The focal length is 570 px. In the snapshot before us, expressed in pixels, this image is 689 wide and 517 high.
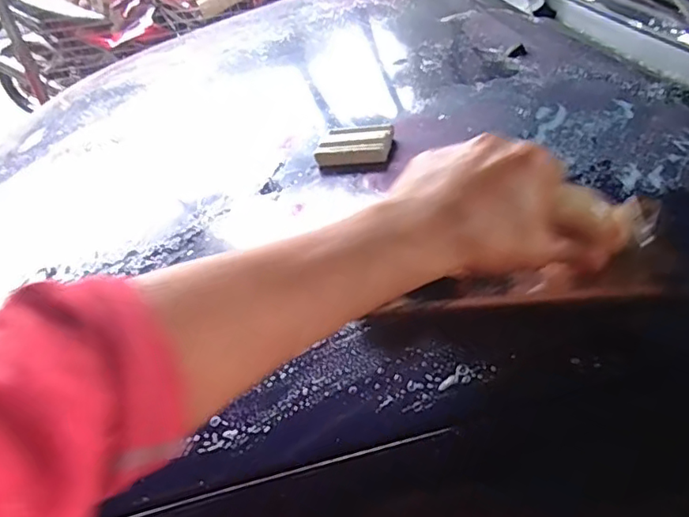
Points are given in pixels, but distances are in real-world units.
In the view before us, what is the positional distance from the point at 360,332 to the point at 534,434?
0.451 feet

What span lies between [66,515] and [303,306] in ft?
0.428

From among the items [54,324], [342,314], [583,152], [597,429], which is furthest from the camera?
[583,152]

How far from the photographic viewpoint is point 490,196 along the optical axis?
334 millimetres

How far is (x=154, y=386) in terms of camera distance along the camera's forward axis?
0.243 meters

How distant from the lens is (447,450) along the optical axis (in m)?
0.366

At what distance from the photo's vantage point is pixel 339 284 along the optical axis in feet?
0.966

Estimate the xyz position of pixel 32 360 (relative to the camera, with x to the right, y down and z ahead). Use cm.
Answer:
(-12.1, 4.0, 22.5)

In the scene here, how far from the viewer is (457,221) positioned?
0.327 meters

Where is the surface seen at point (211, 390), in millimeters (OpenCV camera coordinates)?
(-61, 61, 264)

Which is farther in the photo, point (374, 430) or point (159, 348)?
point (374, 430)

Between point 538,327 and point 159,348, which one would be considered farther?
point 538,327

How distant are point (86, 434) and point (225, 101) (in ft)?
2.566

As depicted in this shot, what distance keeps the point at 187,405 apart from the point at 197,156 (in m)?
0.709

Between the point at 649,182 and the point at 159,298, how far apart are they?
0.388m

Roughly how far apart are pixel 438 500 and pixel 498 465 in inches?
1.74

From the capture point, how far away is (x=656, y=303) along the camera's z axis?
0.354 meters

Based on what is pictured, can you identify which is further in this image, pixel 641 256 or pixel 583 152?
pixel 583 152

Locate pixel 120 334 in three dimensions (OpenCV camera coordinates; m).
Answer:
(-0.092, 0.031, 0.238)

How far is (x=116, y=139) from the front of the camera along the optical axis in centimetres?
85.0

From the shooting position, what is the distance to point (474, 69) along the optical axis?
705 millimetres

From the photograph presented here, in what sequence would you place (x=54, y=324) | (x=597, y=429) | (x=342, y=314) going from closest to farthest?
(x=54, y=324) → (x=342, y=314) → (x=597, y=429)

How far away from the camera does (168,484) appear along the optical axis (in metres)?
0.383
